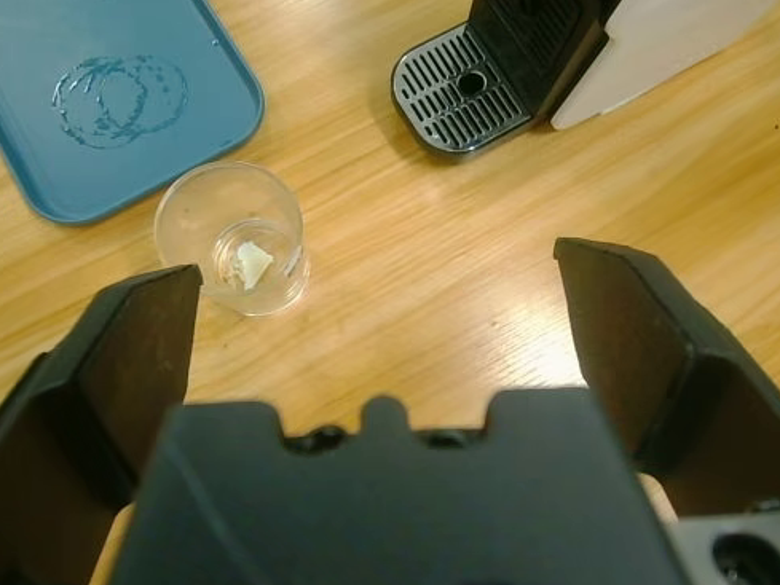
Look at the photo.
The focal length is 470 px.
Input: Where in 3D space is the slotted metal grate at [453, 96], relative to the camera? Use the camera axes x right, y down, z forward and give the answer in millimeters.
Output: (56, -138, 319)
